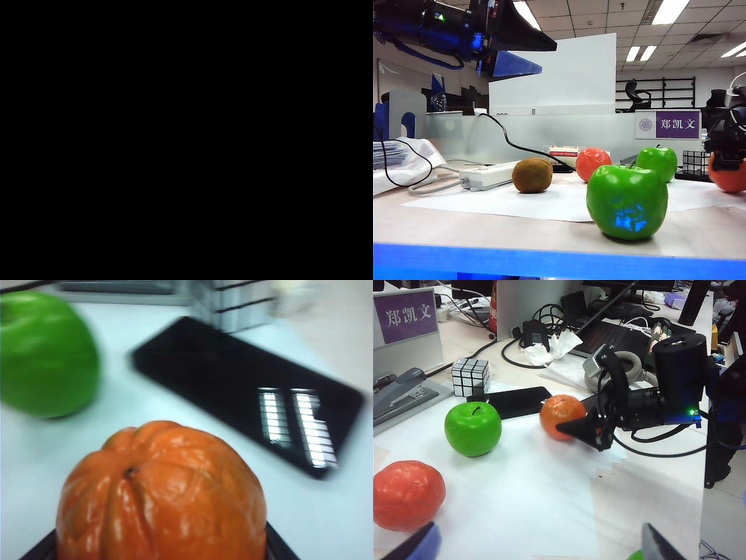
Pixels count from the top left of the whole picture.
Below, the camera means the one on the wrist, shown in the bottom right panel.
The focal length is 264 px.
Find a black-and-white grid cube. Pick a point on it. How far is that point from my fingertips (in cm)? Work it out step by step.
Where the fingertips would meet: at (538, 526), depth: about 9.5 cm
Black-and-white grid cube: at (470, 377), depth: about 50.8 cm
Forward = object depth - fingertip depth = 50.8 - 9.5 = 41.3 cm
Right of the fingertips: about -17.0 cm
Down from the fingertips: about -12.1 cm
Total distance = sqrt(forward^2 + right^2 + down^2) = sqrt(41.3^2 + (-17.0)^2 + (-12.1)^2) = 46.3 cm
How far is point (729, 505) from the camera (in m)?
1.413
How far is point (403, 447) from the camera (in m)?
0.404
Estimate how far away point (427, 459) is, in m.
0.392
